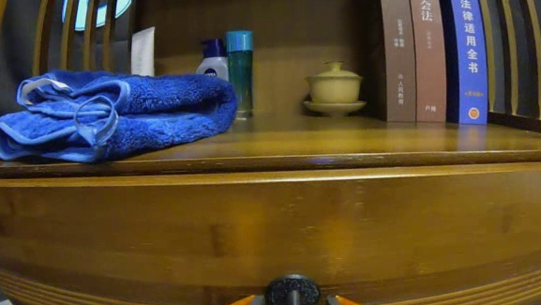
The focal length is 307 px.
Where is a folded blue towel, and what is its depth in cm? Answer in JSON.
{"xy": [114, 113], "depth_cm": 14.0}
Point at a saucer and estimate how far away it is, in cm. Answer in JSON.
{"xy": [335, 111], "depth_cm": 39.4}
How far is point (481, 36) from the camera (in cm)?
27.2
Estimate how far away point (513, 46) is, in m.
0.258
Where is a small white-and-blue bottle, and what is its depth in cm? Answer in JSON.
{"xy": [213, 59], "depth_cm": 40.9}
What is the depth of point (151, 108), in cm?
18.8
